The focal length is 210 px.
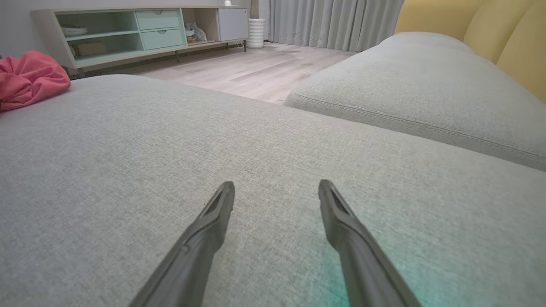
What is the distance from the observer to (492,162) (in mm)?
185

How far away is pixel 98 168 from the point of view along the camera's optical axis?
150 mm

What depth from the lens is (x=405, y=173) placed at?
0.155m

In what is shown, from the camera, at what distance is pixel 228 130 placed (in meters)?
0.200

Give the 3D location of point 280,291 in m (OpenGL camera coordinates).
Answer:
(0.003, -0.050, -0.087)

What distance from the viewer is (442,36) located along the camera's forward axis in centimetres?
158.7

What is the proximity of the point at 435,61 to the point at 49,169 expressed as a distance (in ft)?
2.927

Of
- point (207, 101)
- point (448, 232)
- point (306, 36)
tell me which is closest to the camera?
point (448, 232)

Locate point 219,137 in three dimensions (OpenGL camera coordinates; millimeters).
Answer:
(-48, 30, -189)

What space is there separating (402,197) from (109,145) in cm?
22.9

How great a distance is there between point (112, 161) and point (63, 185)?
33 mm

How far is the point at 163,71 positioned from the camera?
1872 mm

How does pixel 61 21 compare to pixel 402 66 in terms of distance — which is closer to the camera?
pixel 402 66

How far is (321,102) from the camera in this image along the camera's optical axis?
430mm

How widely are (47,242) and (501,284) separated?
22.1cm

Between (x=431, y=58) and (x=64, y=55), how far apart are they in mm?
2119

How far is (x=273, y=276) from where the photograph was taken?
0.299 ft

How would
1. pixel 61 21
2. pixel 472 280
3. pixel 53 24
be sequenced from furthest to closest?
pixel 61 21 → pixel 53 24 → pixel 472 280

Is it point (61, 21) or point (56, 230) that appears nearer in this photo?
point (56, 230)

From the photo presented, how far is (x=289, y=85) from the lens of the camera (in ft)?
5.279

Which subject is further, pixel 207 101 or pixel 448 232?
pixel 207 101

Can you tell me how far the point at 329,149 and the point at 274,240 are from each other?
10.2 centimetres

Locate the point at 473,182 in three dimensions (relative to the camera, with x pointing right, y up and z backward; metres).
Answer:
(0.149, -0.009, -0.152)
